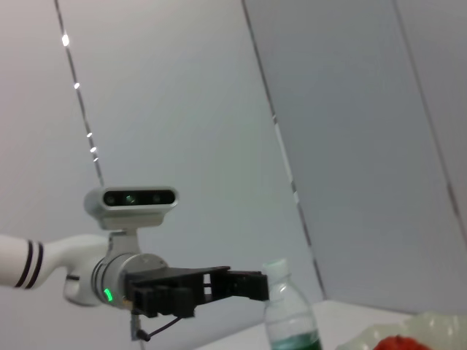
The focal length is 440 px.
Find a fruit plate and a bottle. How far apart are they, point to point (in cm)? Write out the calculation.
Fruit plate: pixel (440, 332), depth ≈ 55.0 cm
Bottle: pixel (289, 317), depth ≈ 50.8 cm
Gap across the image ≈ 19.3 cm
Depth gap = 55.0 - 50.8 = 4.2 cm
Distance = √(gap across the image² + depth gap²) = √(19.3² + 4.2²) = 19.8 cm
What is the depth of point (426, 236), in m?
0.70
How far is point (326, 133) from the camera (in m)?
0.87
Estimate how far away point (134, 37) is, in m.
0.95
